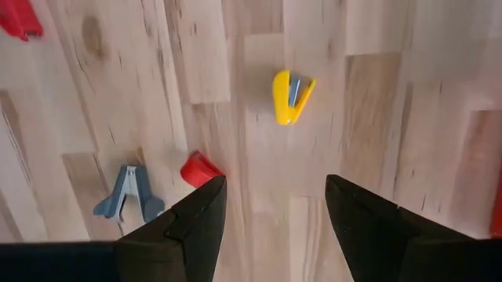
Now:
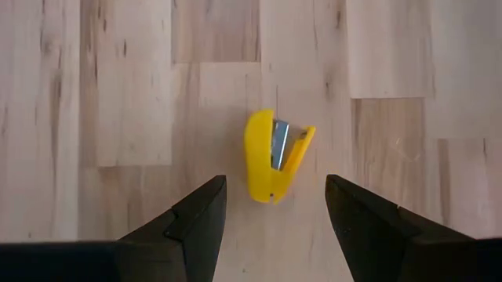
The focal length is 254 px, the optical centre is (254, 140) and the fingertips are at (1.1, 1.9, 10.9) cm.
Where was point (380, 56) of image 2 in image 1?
[371, 21]
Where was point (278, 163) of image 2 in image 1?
[293, 103]
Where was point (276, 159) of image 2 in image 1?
[291, 101]
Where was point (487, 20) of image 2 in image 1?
out of view
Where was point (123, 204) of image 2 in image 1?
[207, 125]
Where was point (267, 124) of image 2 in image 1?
[285, 80]
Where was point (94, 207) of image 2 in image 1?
[192, 128]
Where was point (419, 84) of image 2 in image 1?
[399, 42]
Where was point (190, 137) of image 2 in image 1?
[240, 85]
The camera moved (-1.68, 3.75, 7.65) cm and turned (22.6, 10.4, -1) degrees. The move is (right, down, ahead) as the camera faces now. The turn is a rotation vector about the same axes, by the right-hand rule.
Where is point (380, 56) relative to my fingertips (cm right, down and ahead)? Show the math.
In image 1: (371, 21)
Lens distortion: small
Corrected for the turn = (371, 21) rotated by (-22.6, -10.4, 1) degrees = (312, 134)
Parallax in y = 134 - 56 = 78 px
Pixels from centre = 134 - 140 = -6 px
Depth = (focal length × move down - pixels from centre × move ahead) / parallax = (254 × 3.75 - (-6) × 7.65) / 78 = (952.5 - (-45.9)) / 78 = 998.4 / 78 = 12.8 cm
Right of the camera = (x - centre x) × depth / focal length = (380 - 254) × 12.8 / 254 = 6.3 cm
Down from the camera = (y - centre y) × depth / focal length = (56 - 140) × 12.8 / 254 = -4.2 cm
From the fingertips = (right, down, depth) - fingertips = (6.3, -4.2, 12.8) - (1.1, 1.9, 10.9) = (5.2, -6.1, 1.9) cm
Would the fingertips close on that exact spot? no
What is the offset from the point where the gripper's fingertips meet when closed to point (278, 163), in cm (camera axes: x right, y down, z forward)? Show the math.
In image 1: (293, 103)
Lens distortion: small
Corrected for the turn = (293, 103) rotated by (-22.6, -10.4, 1) degrees = (246, 205)
Parallax in y = 205 - 163 = 42 px
Pixels from centre = 205 - 140 = 65 px
Depth = (focal length × move down - pixels from centre × move ahead) / parallax = (254 × 3.75 - 65 × 7.65) / 42 = (952.5 - 497.25) / 42 = 455.25 / 42 = 10.8 cm
Right of the camera = (x - centre x) × depth / focal length = (278 - 254) × 10.8 / 254 = 1.0 cm
Down from the camera = (y - centre y) × depth / focal length = (163 - 140) × 10.8 / 254 = 1.0 cm
From the fingertips = (right, down, depth) - fingertips = (1.0, 1.0, 10.8) - (1.1, 1.9, 10.9) = (-0.1, -0.9, -0.1) cm
Would the fingertips close on that exact spot? yes
